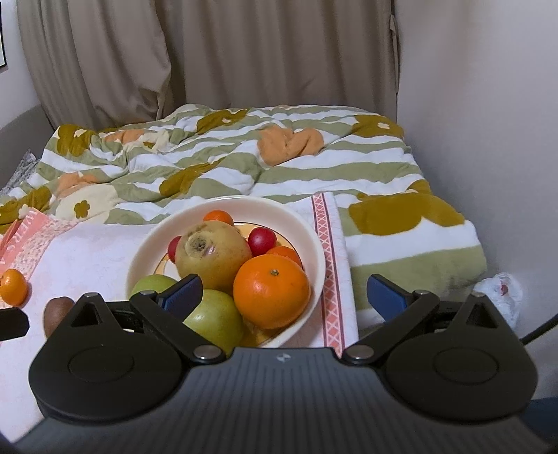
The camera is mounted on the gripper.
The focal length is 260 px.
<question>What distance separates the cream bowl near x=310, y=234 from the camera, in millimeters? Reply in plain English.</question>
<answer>The estimated depth of the cream bowl near x=310, y=234 from the camera is 251 mm.</answer>
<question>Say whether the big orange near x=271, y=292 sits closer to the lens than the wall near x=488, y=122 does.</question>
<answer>yes</answer>
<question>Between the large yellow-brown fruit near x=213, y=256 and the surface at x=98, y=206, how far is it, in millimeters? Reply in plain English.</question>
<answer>Measured in 3D, the distance from the surface at x=98, y=206 to the large yellow-brown fruit near x=213, y=256 is 708 mm.</answer>
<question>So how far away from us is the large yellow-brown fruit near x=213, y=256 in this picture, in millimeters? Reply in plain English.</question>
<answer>In this image, the depth of the large yellow-brown fruit near x=213, y=256 is roughly 204 mm.</answer>
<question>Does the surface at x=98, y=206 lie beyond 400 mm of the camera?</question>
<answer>yes</answer>
